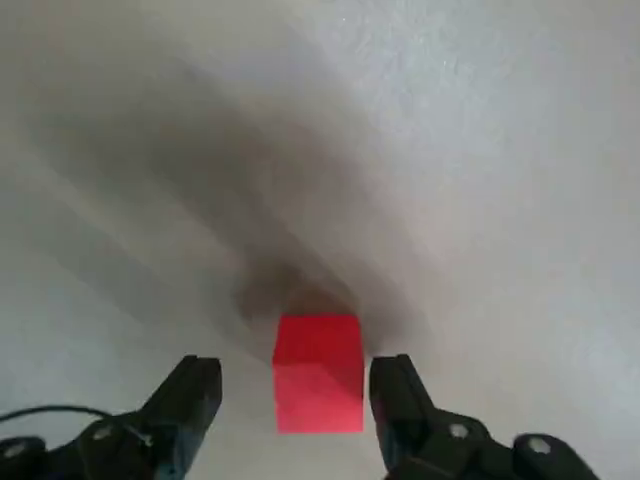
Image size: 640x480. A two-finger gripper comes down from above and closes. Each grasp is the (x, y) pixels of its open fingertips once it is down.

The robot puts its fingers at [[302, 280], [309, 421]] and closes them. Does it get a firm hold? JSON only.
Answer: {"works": true}

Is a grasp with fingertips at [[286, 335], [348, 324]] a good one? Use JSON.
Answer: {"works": false, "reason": "too_narrow"}

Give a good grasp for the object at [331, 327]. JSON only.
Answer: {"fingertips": [[254, 357], [380, 354]]}

